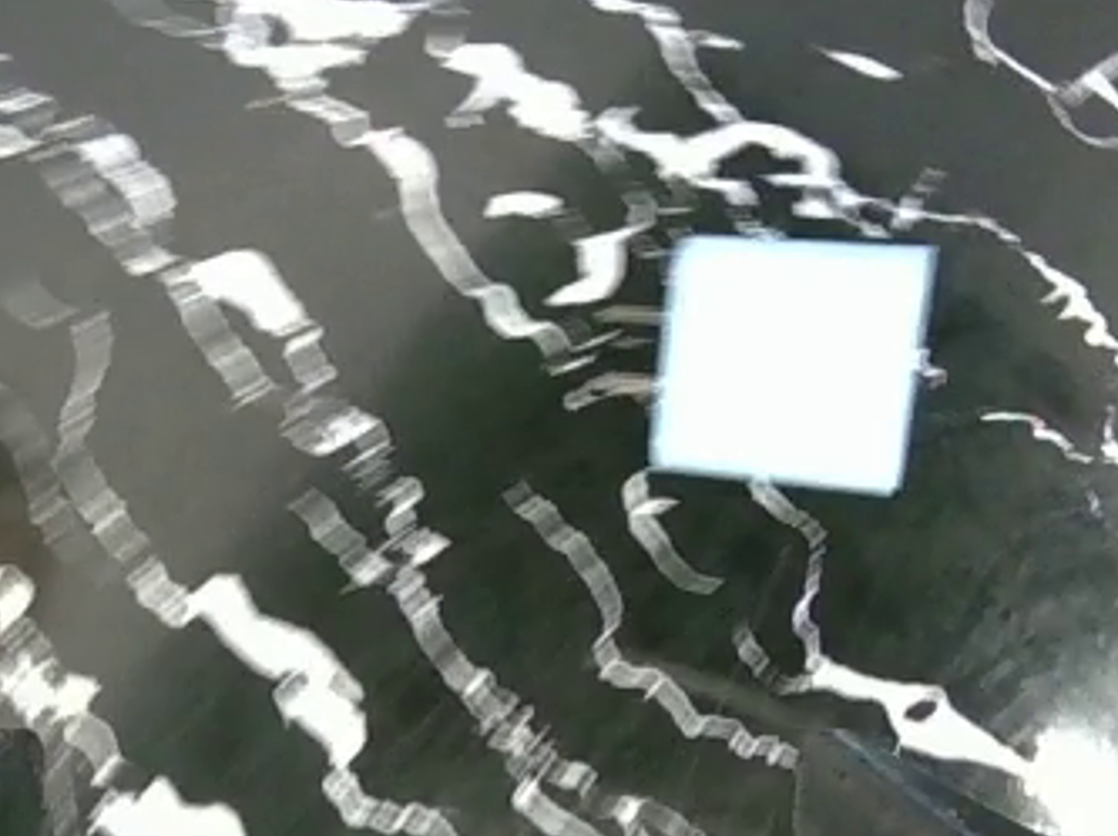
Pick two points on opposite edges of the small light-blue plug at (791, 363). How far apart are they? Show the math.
Real span ≈ 4.3 cm
Edge pixels: (778, 486), (805, 239)
Span in pixels = √((805 - 778)² + (486 - 239)²) = 248 px
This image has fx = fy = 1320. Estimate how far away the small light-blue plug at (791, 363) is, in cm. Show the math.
Depth = focal length × real span / span in pixels = 1320 × 4.3 / 248 = 22.9 cm
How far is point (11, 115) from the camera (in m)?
0.31
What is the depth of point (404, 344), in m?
0.28
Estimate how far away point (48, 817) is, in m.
0.32
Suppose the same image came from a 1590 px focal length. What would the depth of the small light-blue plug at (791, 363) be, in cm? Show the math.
Depth = focal length × real span / span in pixels = 1590 × 4.3 / 248 = 27.6 cm
